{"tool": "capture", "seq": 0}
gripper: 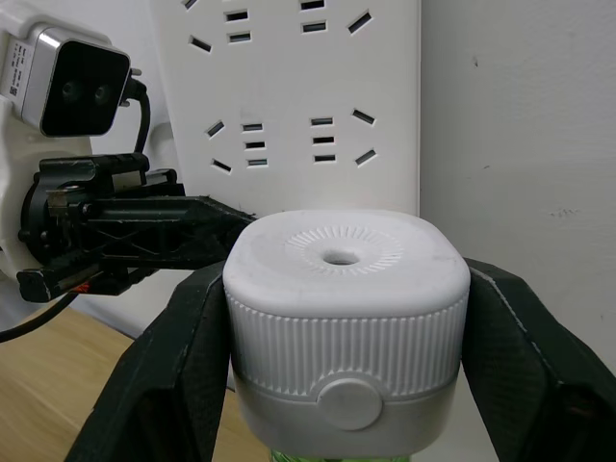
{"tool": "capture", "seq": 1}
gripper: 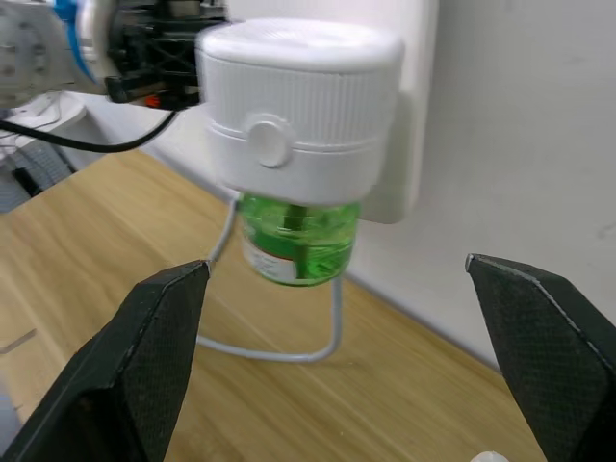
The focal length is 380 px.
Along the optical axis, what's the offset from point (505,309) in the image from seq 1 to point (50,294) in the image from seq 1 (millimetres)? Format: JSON {"answer_mm": 355}
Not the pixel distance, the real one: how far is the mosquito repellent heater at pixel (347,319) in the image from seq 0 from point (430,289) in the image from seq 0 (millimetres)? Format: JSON {"answer_mm": 17}
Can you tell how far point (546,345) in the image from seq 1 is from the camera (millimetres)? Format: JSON {"answer_mm": 71}
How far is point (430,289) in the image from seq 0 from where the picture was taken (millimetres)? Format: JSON {"answer_mm": 72}
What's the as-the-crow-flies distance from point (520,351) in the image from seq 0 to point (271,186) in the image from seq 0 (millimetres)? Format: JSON {"answer_mm": 91}
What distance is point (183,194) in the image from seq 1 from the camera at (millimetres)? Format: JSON {"answer_mm": 534}
